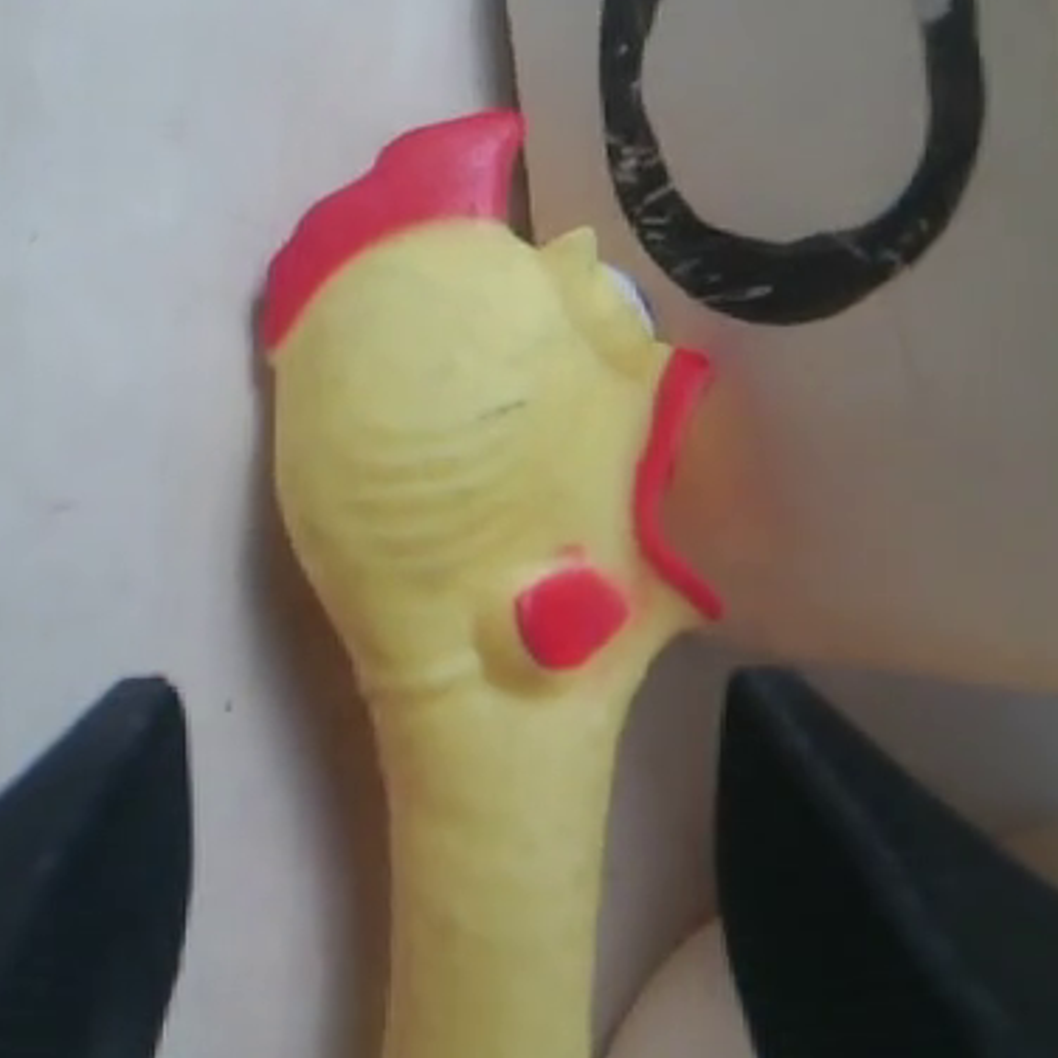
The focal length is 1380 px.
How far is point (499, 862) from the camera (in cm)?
16.4
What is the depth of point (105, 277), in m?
0.17
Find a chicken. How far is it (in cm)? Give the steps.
Location: (482, 406)
Endpoints: (345, 642), (715, 607)
Size in pixels = sqrt((715 - 345)**2 + (642 - 607)**2) = 372 px
Physical size ~ 4.7 cm
Distance from the camera = focal length * physical size / size in pixels = 1380 * 4.7 / 372 = 17.4 cm
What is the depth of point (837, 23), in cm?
16.8
